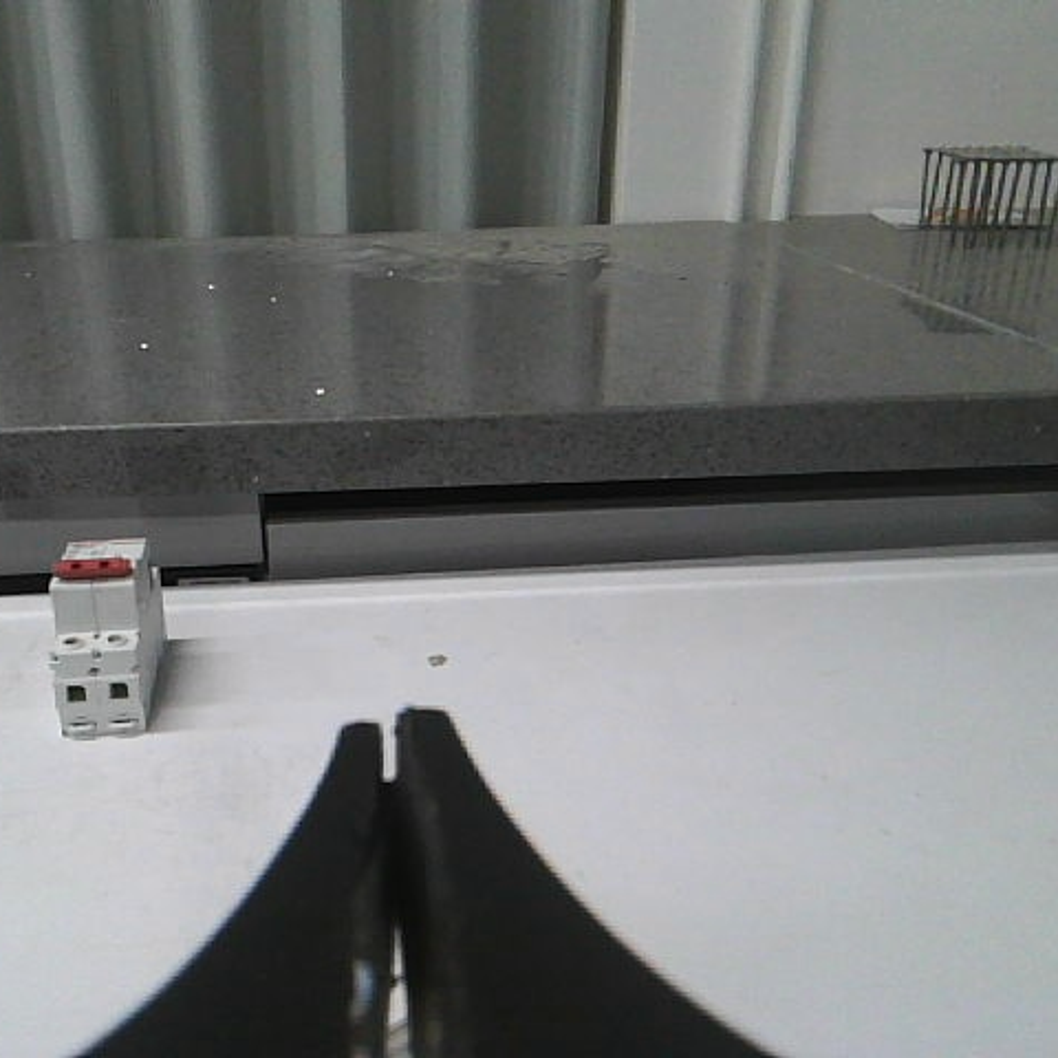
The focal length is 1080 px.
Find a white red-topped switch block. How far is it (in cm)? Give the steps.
Location: (109, 611)
Endpoints: (106, 541), (106, 732)
Size in pixels = 732 - 541 = 191 px
Physical size ≈ 8.1 cm
Distance from the camera = focal length × physical size / size in pixels = 1080 × 8.1 / 191 = 45.8 cm
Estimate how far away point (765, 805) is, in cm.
41.3
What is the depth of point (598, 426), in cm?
55.8
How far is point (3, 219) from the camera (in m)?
1.078
